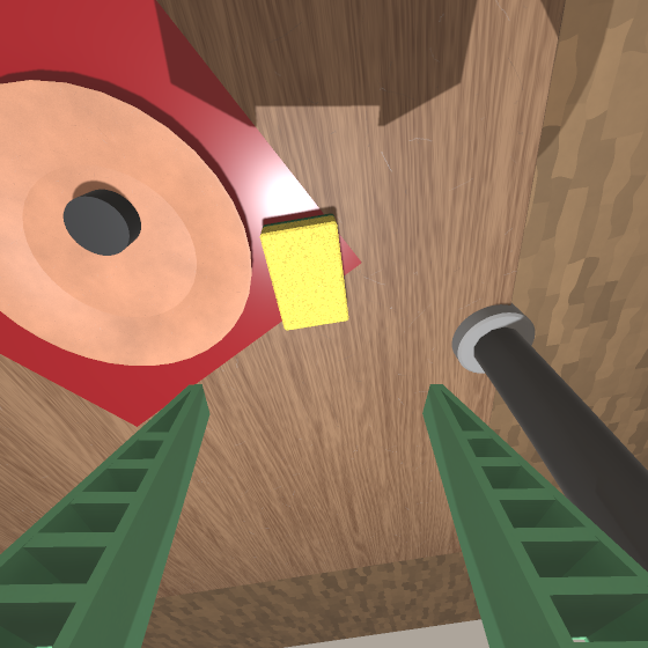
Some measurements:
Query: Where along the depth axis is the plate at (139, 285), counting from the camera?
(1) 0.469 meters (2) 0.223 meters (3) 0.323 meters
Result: (3)
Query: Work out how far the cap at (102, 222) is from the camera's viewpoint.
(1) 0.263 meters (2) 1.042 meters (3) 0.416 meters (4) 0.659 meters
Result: (1)
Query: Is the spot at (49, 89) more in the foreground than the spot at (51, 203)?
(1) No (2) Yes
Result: (2)
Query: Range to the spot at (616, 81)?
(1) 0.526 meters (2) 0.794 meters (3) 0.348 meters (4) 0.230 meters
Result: (2)
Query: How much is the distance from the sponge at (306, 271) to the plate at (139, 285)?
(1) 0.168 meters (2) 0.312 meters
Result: (1)
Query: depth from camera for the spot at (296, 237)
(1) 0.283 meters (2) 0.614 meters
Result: (1)
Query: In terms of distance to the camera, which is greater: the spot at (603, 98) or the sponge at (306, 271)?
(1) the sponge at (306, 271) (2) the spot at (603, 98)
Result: (2)
